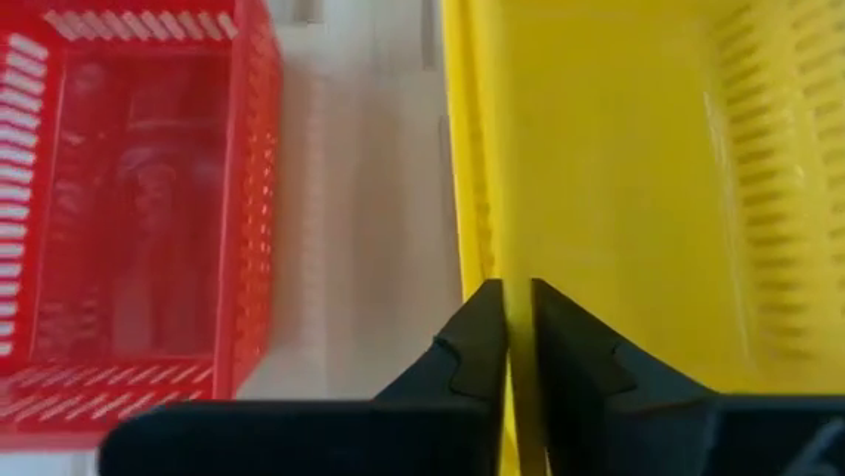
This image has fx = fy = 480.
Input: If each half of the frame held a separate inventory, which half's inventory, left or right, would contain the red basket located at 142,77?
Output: Left
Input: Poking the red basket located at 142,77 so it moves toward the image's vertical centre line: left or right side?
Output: Left
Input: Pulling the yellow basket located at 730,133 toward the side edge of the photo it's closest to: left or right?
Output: Right
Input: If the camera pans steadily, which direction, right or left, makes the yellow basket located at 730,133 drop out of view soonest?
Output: Left
